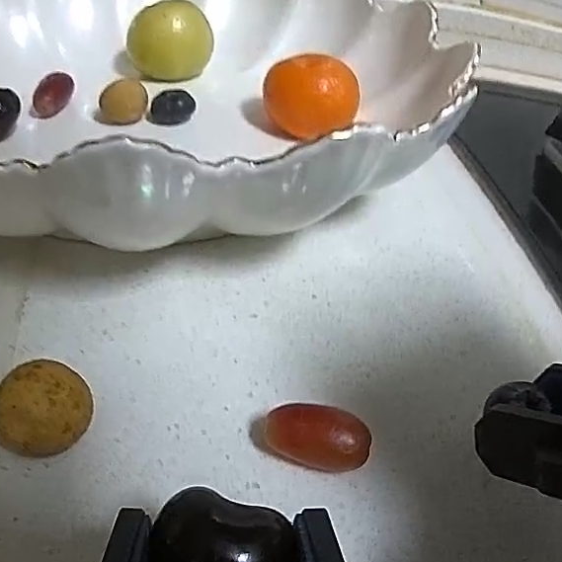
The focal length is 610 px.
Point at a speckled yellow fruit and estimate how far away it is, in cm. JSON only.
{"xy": [43, 406], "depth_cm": 15.2}
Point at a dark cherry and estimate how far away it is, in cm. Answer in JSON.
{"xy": [225, 557], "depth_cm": 10.9}
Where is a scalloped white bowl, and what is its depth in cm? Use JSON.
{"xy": [137, 188], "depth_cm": 15.3}
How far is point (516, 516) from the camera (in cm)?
15.9
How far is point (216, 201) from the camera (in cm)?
17.0
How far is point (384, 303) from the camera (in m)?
0.212
